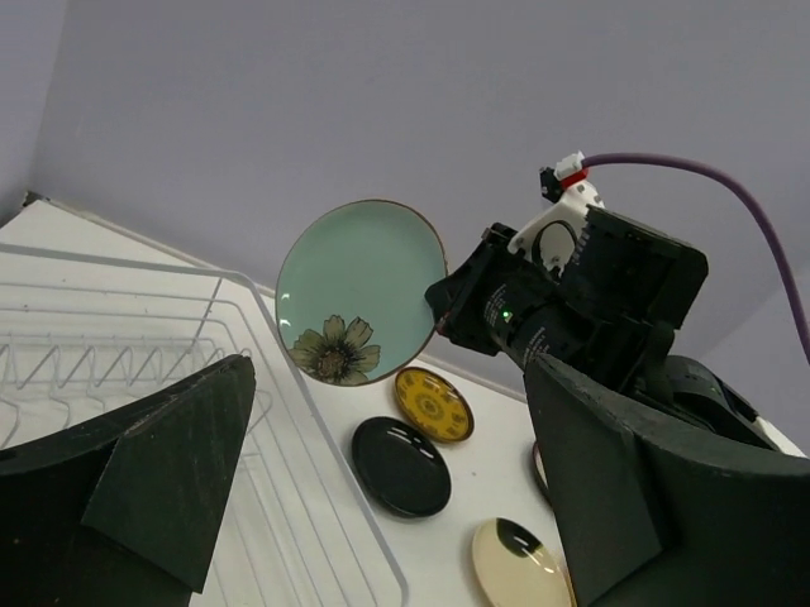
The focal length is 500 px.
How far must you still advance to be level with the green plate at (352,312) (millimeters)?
236 millimeters
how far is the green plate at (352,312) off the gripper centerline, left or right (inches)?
left by 2.0 inches
